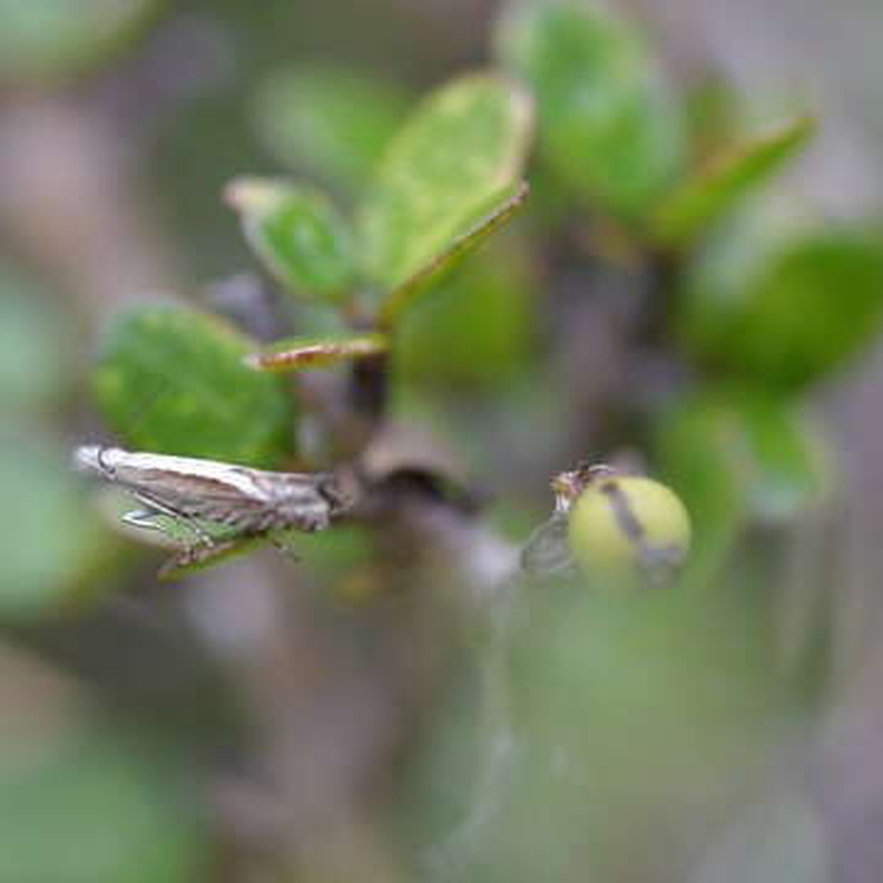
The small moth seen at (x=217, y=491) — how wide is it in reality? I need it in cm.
0.3 centimetres.
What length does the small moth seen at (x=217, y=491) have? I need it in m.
0.011 metres.
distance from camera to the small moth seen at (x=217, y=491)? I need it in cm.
7.5 centimetres.
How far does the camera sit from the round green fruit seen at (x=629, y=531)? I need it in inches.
2.7 inches.
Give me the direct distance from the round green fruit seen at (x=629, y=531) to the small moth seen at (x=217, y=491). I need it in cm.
1.6 centimetres.
